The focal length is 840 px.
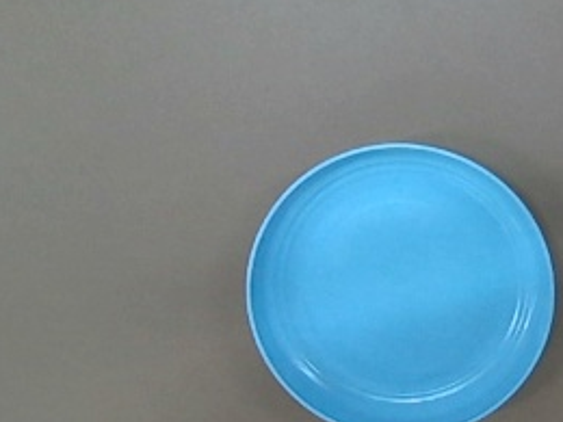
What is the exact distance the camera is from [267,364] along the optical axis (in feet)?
1.925

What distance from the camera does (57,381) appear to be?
2.031ft

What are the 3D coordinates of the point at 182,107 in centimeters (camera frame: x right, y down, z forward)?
(-6.1, -6.7, 56.3)

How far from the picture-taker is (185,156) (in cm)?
57.0

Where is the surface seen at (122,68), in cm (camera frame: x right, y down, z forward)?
(-10.0, -9.2, 56.6)

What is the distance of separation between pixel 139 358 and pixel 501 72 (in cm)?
31.3

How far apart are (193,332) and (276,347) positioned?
62mm

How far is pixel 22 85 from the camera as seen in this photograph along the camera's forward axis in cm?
58.1

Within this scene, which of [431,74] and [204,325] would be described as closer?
[431,74]

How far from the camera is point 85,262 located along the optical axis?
23.52 inches

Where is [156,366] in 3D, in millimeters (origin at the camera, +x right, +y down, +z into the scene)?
(-83, 107, 603)

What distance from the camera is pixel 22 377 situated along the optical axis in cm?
62.3

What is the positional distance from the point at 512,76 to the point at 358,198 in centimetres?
12.6

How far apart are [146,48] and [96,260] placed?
14.7cm

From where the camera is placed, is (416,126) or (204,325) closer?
(416,126)

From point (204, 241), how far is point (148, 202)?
45 mm

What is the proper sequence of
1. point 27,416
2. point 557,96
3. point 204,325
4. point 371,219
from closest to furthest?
point 557,96, point 371,219, point 204,325, point 27,416

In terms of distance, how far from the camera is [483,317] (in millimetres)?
545

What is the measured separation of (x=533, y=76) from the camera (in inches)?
20.27

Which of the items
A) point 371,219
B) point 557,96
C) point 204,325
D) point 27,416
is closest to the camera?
point 557,96

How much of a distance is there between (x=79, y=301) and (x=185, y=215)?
0.320 ft

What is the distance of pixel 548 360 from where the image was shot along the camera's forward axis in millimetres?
548

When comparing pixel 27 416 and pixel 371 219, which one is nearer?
pixel 371 219
